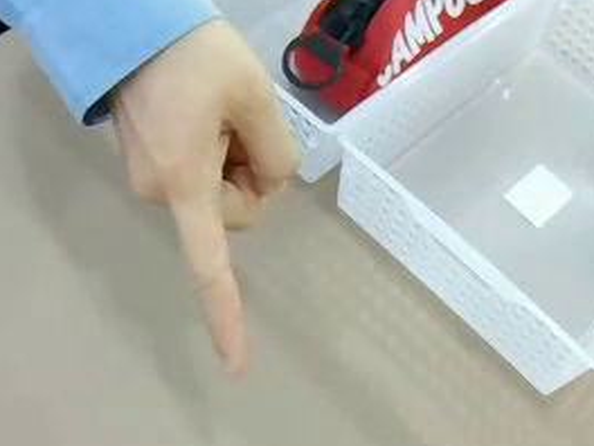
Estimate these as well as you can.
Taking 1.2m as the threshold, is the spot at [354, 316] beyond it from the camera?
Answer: no
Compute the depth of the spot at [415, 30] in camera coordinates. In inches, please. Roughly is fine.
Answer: about 23in
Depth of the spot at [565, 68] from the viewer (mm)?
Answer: about 676mm
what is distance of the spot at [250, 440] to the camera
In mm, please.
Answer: about 464mm
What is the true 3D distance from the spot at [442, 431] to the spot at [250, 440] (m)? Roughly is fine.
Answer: about 0.12m
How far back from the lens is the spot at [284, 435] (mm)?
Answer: about 470mm
